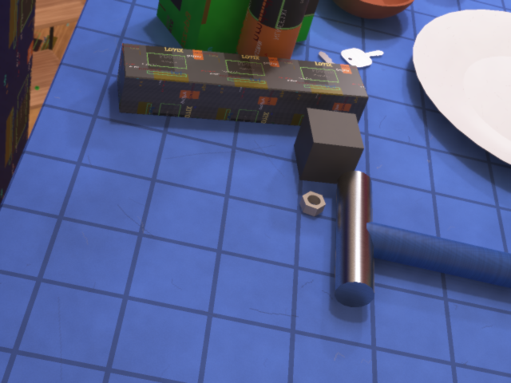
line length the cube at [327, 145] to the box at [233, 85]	91 mm
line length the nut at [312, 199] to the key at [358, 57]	208 mm
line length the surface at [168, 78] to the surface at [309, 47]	190 mm
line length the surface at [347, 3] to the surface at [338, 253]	324 mm
